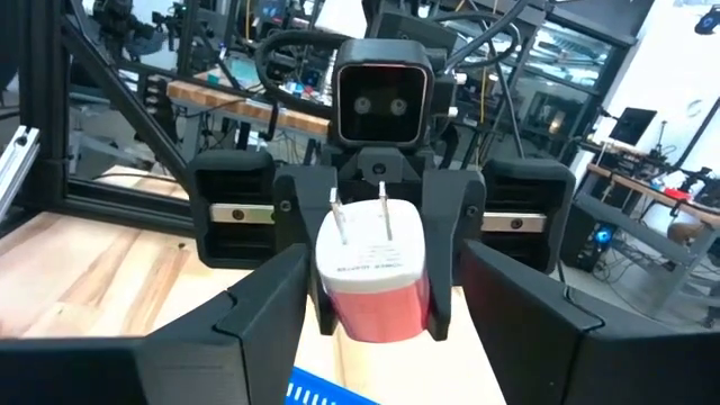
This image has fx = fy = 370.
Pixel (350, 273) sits 9 cm from the camera.
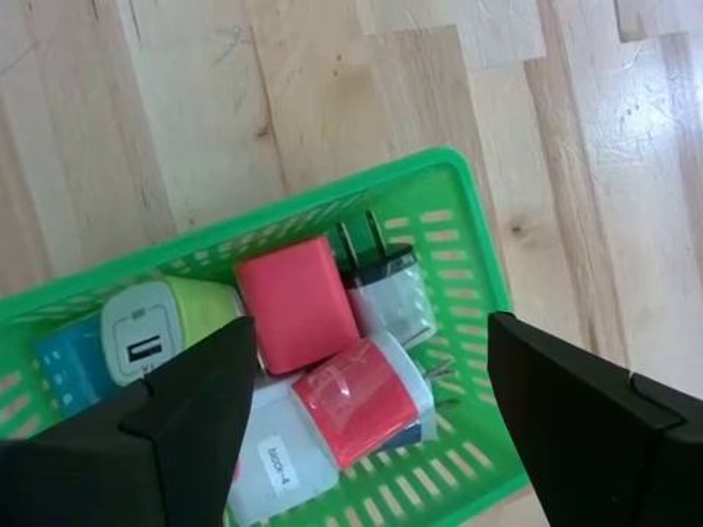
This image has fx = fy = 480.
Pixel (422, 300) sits 18 cm from the camera.
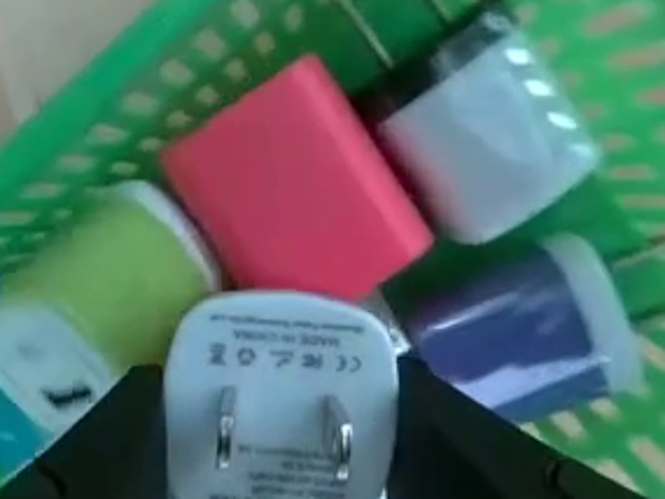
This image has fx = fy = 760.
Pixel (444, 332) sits 14 cm from the camera.
